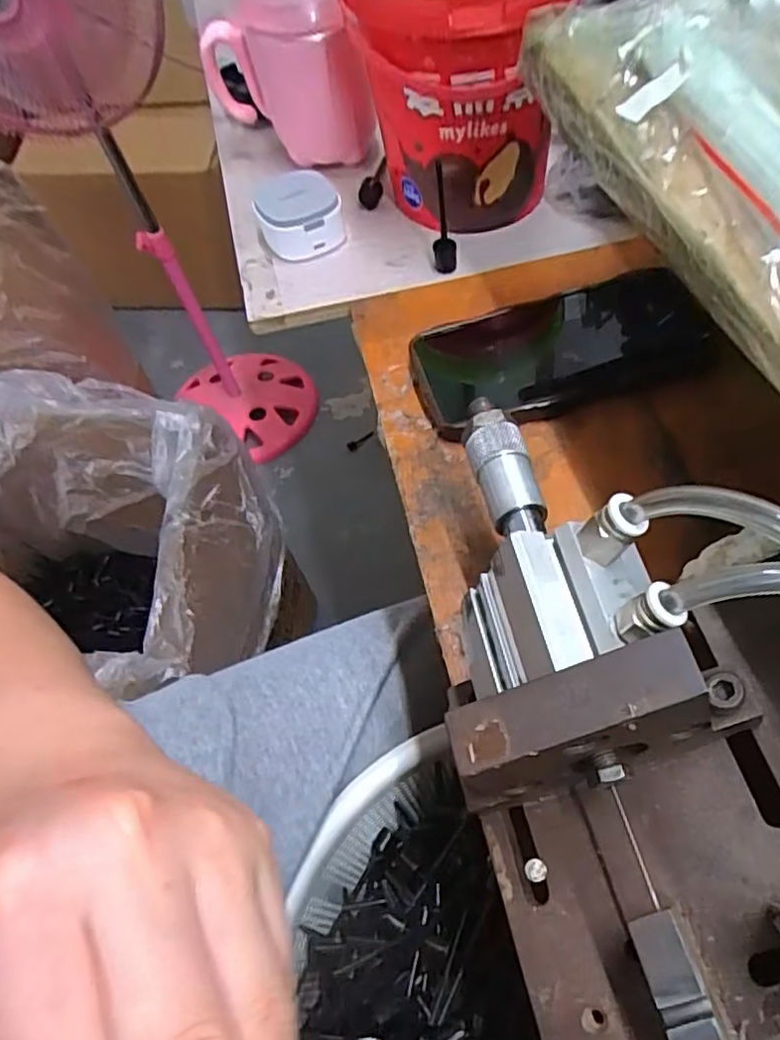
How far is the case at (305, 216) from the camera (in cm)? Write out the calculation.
Edges: (254, 213), (343, 213)
Physical span ~ 6.0 cm
Span in pixels = 343 - 254 = 89 px
Focal length ~ 640 px
Depth = focal length * physical span / span in pixels = 640 * 6.0 / 89 = 43.1 cm
